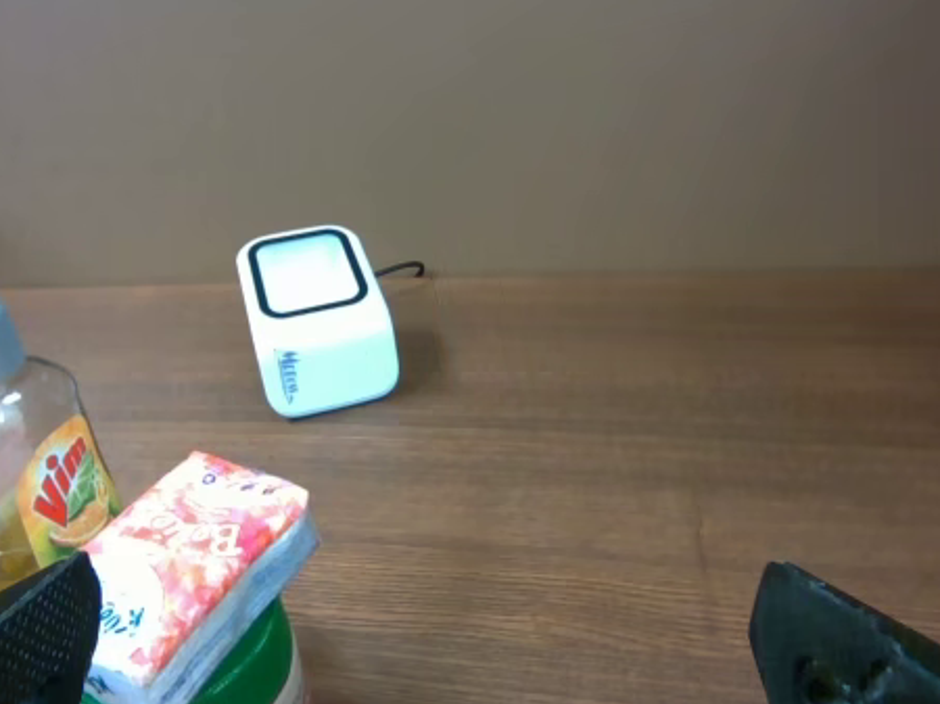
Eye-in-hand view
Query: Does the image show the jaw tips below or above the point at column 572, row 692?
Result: Above.
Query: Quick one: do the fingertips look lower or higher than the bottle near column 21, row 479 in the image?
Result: Lower.
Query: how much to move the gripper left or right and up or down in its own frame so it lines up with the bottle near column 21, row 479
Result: 5.8 in to the left / 2.9 in down.
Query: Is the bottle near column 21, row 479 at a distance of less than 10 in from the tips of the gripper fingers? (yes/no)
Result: Yes.
